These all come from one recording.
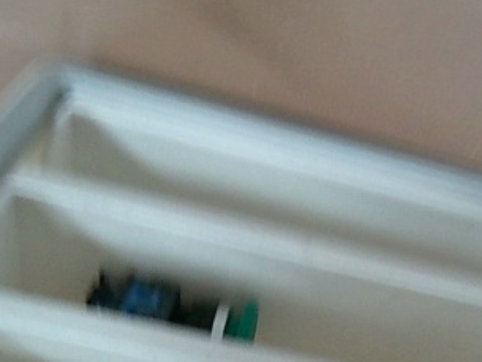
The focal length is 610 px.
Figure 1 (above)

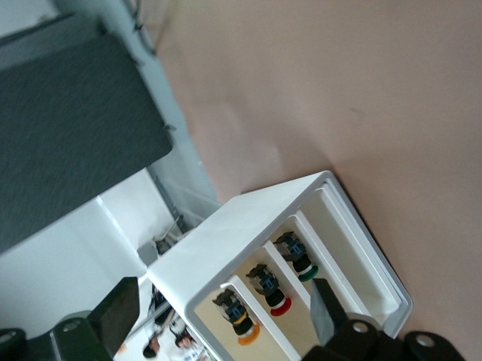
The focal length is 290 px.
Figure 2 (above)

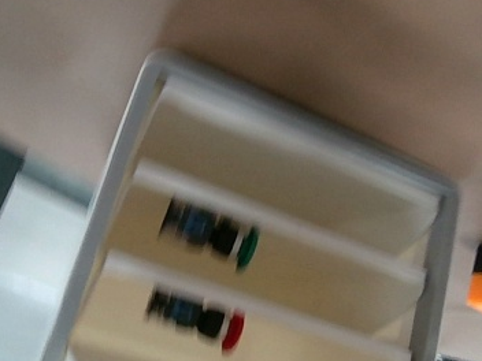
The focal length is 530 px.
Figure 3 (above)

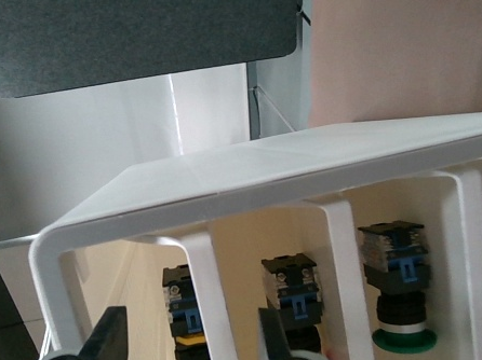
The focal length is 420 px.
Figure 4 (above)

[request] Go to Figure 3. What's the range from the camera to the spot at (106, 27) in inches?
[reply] 15.3
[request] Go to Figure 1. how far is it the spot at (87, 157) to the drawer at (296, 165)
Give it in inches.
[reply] 4.3
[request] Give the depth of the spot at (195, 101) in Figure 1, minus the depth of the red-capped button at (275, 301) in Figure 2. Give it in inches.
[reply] -4.6
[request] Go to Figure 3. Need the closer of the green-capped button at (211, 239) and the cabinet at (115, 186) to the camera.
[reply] cabinet
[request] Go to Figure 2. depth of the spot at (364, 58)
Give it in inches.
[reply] 12.6
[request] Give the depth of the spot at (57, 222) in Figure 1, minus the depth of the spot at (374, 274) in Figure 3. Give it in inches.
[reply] -6.0
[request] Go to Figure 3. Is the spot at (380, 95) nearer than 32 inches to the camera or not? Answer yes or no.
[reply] yes
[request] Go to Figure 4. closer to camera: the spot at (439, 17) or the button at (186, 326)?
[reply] button at (186, 326)
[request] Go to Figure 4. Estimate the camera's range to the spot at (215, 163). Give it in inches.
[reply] 12.2
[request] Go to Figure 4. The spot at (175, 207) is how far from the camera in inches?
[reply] 6.9
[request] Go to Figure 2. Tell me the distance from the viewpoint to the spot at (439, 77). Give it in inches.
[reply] 10.9
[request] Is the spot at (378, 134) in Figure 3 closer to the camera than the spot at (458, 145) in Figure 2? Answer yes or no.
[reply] no
